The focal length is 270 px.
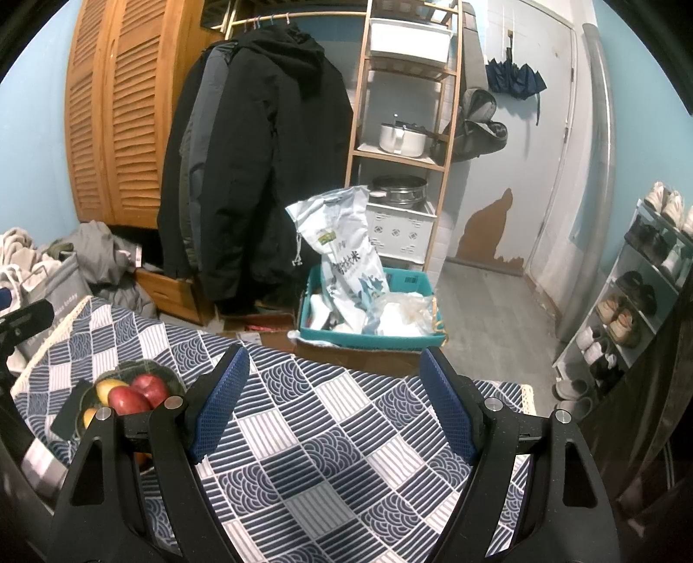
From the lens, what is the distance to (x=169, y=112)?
1.743 feet

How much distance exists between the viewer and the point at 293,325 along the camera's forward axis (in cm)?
88.3

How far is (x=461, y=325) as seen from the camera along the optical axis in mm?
1174

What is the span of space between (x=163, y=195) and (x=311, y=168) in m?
0.427

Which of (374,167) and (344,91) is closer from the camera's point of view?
(344,91)

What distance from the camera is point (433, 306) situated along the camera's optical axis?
0.563 metres

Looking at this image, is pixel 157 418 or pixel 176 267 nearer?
pixel 157 418

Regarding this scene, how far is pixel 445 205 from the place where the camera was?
3.405 ft

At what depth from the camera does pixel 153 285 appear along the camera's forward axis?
91.0cm

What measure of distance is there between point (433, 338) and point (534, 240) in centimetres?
147.2

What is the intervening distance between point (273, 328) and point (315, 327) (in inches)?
12.02

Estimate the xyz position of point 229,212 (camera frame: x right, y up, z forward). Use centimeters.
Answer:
(-24.5, 15.7, 57.0)

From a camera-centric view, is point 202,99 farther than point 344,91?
No

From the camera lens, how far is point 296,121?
0.572 meters

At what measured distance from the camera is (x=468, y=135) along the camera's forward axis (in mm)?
652

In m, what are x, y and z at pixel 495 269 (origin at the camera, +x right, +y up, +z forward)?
(1.111, 0.077, 1.621)

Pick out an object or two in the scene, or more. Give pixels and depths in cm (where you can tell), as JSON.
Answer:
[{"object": "bowl", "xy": [170, 375], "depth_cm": 38.3}, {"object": "shoe rack", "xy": [640, 277]}]

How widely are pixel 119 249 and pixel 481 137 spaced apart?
52.82 inches
